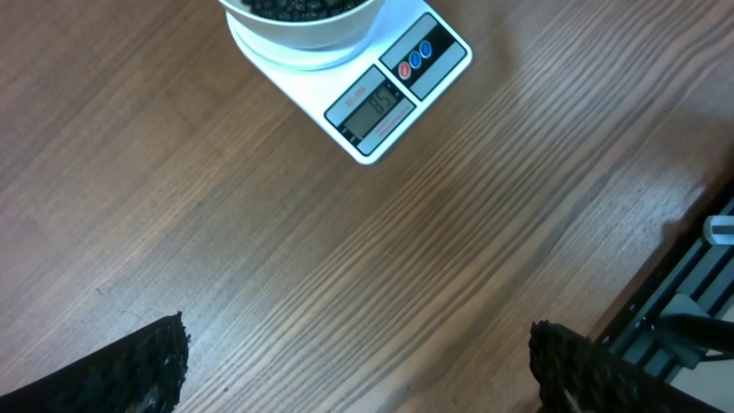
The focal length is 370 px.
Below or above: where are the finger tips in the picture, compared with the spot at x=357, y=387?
In the picture, the finger tips are above the spot at x=357, y=387.

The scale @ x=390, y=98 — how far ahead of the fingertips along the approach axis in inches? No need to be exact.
Looks like 11 inches.

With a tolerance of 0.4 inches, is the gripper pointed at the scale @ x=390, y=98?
no

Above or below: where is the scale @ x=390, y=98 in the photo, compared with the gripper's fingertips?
The scale @ x=390, y=98 appears above the gripper's fingertips in the photo.

